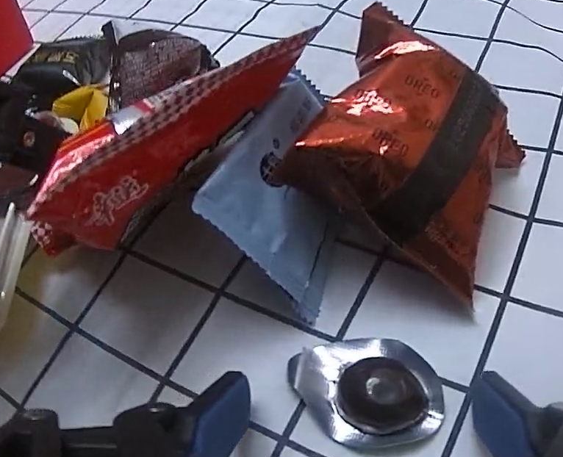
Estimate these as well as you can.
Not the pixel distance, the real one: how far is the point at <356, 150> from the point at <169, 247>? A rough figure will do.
93 mm
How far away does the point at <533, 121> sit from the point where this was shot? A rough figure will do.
224 mm
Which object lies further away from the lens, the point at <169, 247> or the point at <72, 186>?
the point at <169, 247>
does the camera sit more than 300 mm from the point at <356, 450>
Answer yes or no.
no
